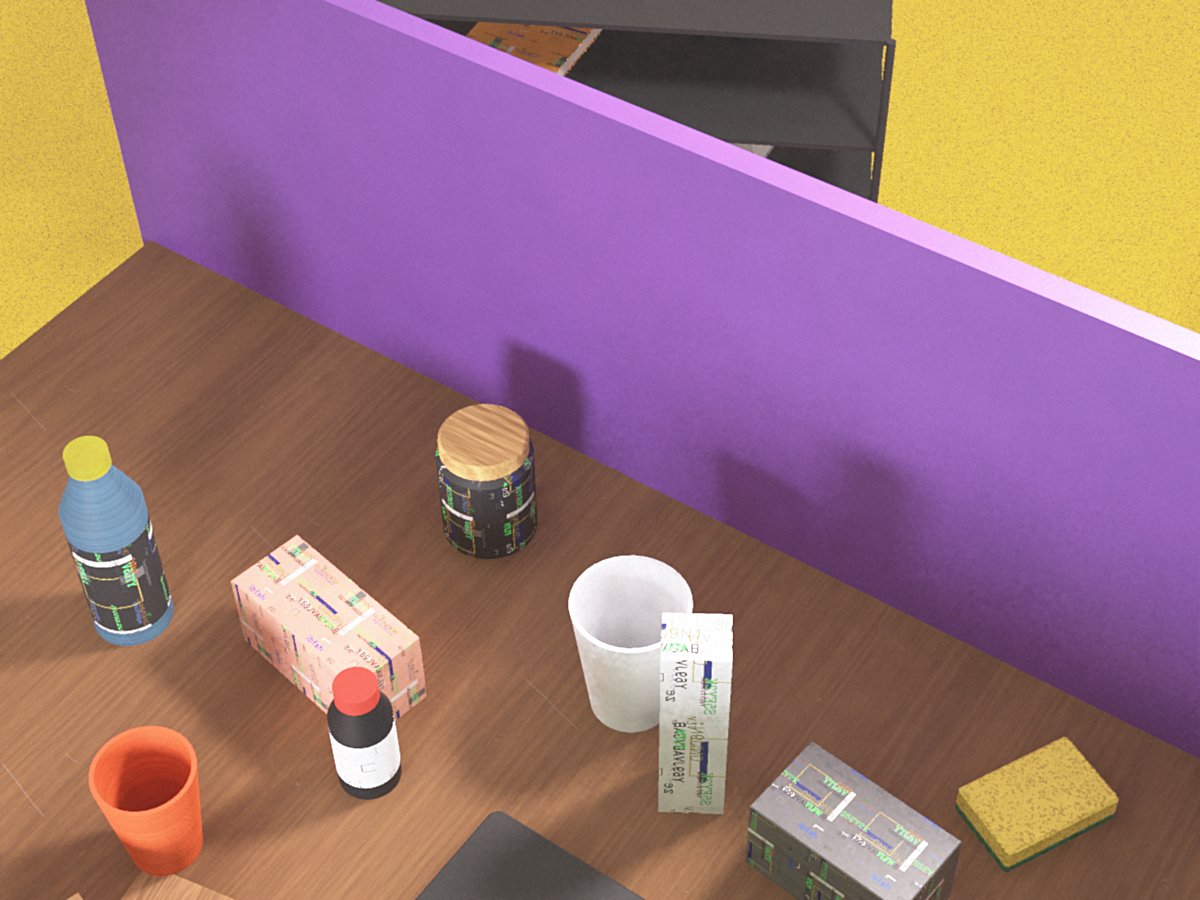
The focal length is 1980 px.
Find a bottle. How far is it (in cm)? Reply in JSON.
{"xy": [363, 735], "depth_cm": 130.0}
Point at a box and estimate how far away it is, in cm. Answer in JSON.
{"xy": [694, 711], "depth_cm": 125.5}
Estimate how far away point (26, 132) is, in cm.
312.5
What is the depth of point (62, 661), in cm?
143.7
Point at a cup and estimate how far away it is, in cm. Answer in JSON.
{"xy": [625, 620], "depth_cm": 139.2}
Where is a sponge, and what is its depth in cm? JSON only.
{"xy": [1036, 803], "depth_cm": 131.5}
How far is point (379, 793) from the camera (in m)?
1.350
